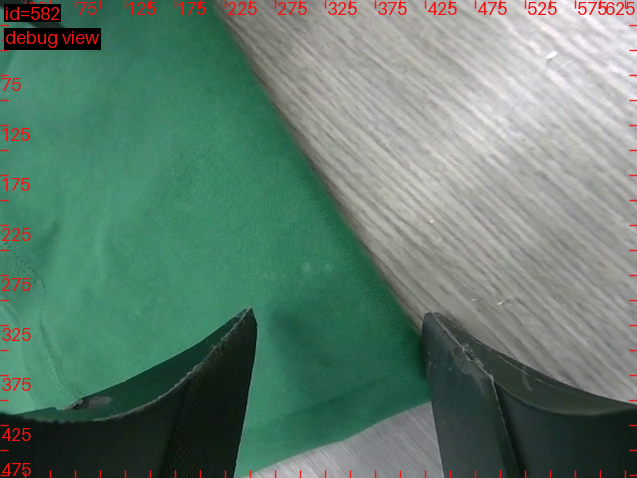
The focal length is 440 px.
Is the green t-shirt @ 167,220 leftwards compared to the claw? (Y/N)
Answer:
Y
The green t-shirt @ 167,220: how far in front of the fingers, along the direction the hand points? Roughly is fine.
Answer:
5 centimeters more.
